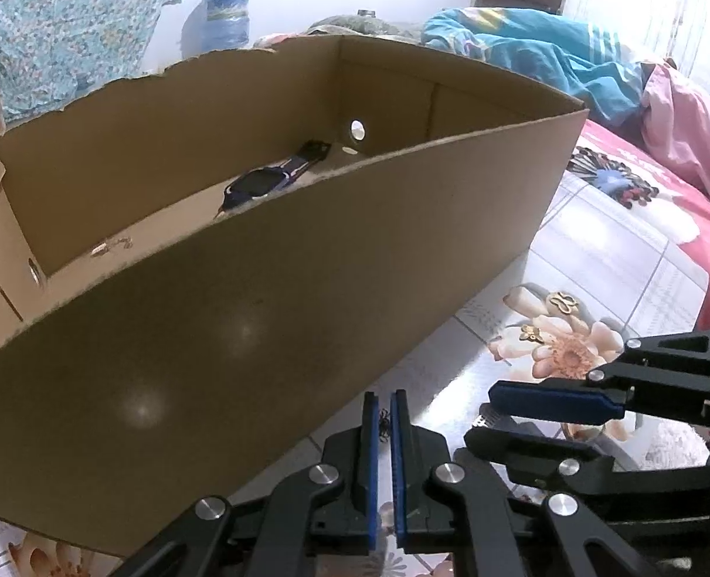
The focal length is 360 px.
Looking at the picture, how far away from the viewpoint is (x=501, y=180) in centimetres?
11.9

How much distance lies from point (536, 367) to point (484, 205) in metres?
0.097

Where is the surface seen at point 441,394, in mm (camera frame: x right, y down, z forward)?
(39, 48, 156)

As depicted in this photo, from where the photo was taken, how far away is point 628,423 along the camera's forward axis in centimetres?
14.3

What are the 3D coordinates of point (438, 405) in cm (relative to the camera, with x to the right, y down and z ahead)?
(3.7, 5.2, 15.2)

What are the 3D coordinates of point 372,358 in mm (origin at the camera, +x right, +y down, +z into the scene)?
(6, 27, 138)

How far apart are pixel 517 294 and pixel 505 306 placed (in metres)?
0.017

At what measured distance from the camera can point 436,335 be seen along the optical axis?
0.180 metres

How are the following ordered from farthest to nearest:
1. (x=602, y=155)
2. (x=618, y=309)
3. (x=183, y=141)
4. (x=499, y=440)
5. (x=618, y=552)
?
1. (x=602, y=155)
2. (x=183, y=141)
3. (x=618, y=309)
4. (x=499, y=440)
5. (x=618, y=552)

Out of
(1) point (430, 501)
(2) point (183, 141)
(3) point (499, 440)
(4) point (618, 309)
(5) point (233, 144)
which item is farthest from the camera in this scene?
(5) point (233, 144)

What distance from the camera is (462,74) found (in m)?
0.214

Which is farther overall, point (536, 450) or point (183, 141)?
point (183, 141)

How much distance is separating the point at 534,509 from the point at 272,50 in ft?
1.021

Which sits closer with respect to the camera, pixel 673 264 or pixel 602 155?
pixel 673 264

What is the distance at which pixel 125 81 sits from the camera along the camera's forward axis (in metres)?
0.172

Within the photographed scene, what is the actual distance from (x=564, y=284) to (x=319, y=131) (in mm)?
243

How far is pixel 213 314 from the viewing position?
0.066 metres

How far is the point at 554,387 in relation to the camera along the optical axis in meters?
0.126

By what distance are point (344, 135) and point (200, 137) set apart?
13.8 centimetres

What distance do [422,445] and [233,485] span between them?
0.077 meters

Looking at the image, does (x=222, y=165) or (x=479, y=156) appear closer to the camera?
(x=479, y=156)

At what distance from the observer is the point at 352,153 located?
31.8 centimetres

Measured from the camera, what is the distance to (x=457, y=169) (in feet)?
0.299
